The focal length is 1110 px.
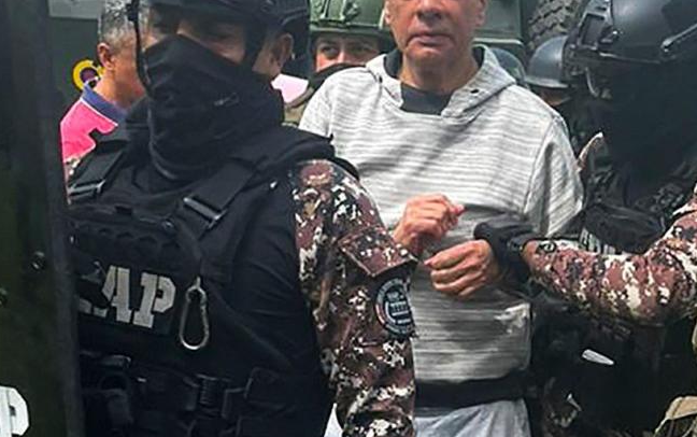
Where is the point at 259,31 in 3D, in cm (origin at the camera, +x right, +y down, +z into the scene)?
(-15, -31, 185)

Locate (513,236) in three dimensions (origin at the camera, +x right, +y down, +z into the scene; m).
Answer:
(0.35, 0.04, 2.35)

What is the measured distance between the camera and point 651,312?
2.22 meters

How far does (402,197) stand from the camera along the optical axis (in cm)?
247

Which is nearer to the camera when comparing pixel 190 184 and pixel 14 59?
pixel 14 59

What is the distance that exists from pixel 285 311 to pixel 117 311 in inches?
10.5

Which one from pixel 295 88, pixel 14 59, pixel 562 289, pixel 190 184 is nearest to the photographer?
pixel 14 59

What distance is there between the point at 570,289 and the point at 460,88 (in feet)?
1.81

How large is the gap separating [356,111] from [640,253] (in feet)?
2.39

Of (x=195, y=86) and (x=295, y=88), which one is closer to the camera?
(x=195, y=86)

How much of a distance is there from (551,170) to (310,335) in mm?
887

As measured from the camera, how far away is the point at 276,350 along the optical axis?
1801 mm

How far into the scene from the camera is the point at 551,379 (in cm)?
265

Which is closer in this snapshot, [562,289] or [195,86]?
[195,86]

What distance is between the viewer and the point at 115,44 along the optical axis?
119 inches

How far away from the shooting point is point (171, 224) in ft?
5.84

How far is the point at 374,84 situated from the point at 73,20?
4.80m

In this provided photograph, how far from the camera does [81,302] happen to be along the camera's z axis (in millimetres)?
1819

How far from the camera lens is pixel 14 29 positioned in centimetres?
156

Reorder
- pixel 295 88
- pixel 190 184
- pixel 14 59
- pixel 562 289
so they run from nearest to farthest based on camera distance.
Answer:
pixel 14 59 → pixel 190 184 → pixel 562 289 → pixel 295 88

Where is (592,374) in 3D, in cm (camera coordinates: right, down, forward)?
(57, 36, 254)

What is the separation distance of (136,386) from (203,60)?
535mm

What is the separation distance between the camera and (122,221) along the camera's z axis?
71.1 inches
